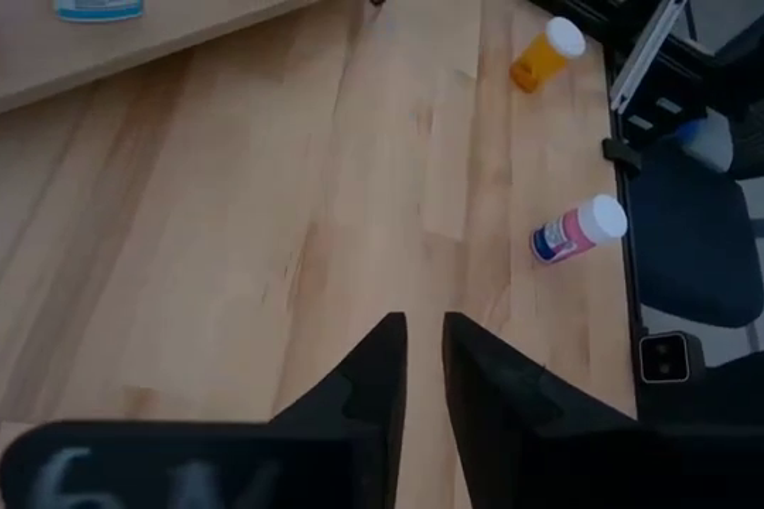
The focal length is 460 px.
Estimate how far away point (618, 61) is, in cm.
58.9
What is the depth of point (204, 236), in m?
0.304
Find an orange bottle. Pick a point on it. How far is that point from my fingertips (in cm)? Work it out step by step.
Where the fingertips would meet: pixel (431, 338), depth ≈ 11.0 cm
Orange bottle: pixel (558, 47), depth ≈ 44.8 cm
Ahead = object depth - fingertip depth = 44.8 - 11.0 = 33.8 cm
Right of the fingertips ≈ 15.6 cm
Down from the fingertips ≈ -22.7 cm
Distance = sqrt(ahead^2 + right^2 + down^2) = sqrt(33.8^2 + 15.6^2 + (-22.7)^2) = 43.6 cm
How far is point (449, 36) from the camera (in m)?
0.475
